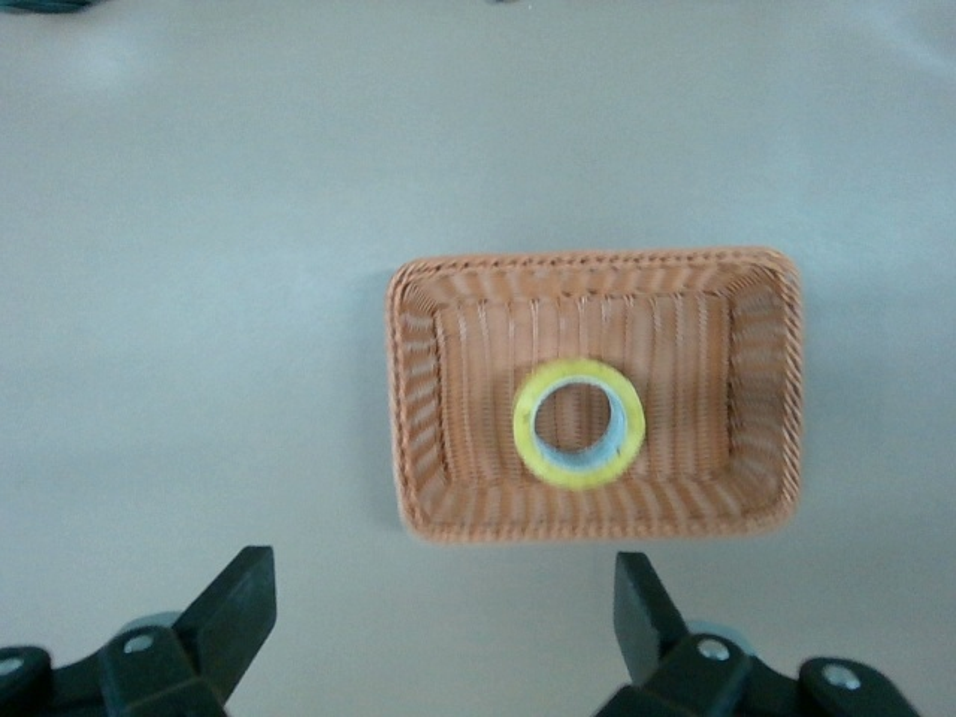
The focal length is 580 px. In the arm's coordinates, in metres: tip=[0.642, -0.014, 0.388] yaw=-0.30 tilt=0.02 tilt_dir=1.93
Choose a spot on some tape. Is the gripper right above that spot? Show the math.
Tape: at (586, 469)
Where the gripper would land: (478, 402)
Offset right in the picture ≈ 0.100 m
Offset up in the picture ≈ -0.066 m
Picture right, in the arm's axes = (cos(yaw), sin(yaw)) = (cos(-0.30), sin(-0.30)) = (0.955, -0.296)
Picture up, in the arm's axes = (-sin(yaw), cos(yaw)) = (0.296, 0.955)
Move = offset right × picture right + offset up × picture up = 0.100 × (0.955, -0.296) + (-0.066) × (0.296, 0.955) = (0.076, -0.093) m
Goal = tip + move = (0.642, -0.014) + (0.076, -0.093) = (0.718, -0.107) m
Distance to move = √(0.076² + (-0.093)²) = 0.120 m
Lined up (within 0.02 m)? 0.120 ≥ 0.02, so no
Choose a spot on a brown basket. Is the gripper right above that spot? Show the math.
Brown basket: at (698, 327)
Where the gripper would land: (478, 402)
Offset right in the picture ≈ 0.208 m
Offset up in the picture ≈ 0.065 m
Picture right, in the arm's axes = (cos(yaw), sin(yaw)) = (cos(-0.30), sin(-0.30)) = (0.955, -0.296)
Picture up, in the arm's axes = (-sin(yaw), cos(yaw)) = (0.296, 0.955)
Move = offset right × picture right + offset up × picture up = 0.208 × (0.955, -0.296) + 0.065 × (0.296, 0.955) = (0.218, 0.001) m
Goal = tip + move = (0.642, -0.014) + (0.218, 0.001) = (0.860, -0.013) m
Distance to move = √(0.218² + 0.001²) = 0.218 m
Lined up (within 0.02 m)? 0.218 ≥ 0.02, so no
